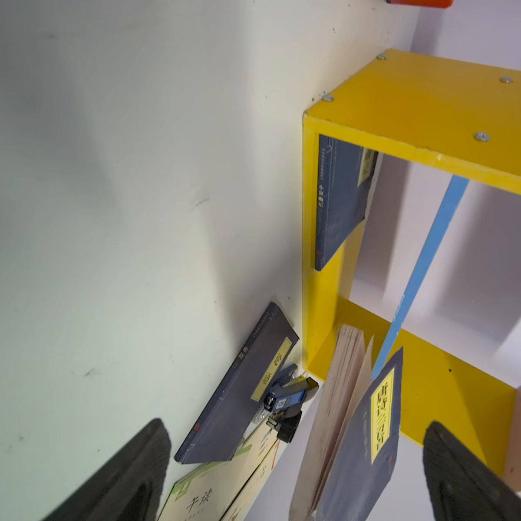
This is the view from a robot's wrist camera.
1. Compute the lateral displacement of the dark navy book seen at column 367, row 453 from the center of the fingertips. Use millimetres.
right: 57
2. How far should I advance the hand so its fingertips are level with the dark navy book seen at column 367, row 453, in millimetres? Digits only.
80
